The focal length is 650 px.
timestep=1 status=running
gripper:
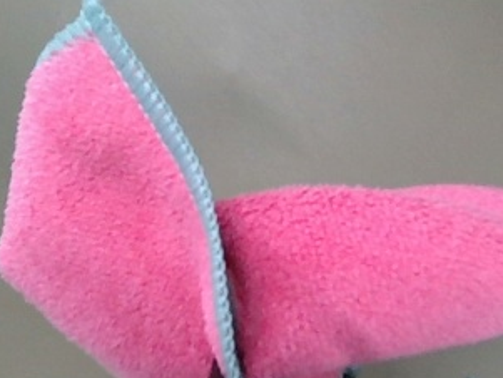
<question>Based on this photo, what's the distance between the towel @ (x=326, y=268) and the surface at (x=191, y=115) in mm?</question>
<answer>272</answer>
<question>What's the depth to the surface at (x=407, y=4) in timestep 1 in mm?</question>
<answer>401</answer>
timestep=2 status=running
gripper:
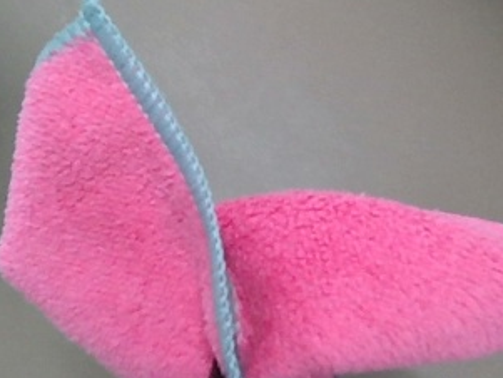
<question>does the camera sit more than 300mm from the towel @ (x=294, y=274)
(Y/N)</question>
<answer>N</answer>
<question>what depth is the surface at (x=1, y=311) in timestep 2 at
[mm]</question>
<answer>438</answer>
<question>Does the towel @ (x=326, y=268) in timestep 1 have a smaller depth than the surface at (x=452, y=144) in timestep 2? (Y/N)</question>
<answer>Y</answer>
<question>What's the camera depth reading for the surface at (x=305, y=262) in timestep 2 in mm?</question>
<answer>161</answer>
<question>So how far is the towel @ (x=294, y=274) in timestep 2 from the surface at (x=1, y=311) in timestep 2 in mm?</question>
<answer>332</answer>
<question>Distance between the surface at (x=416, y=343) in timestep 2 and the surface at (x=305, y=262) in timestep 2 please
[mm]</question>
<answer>33</answer>
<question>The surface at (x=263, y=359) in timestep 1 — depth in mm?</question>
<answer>153</answer>
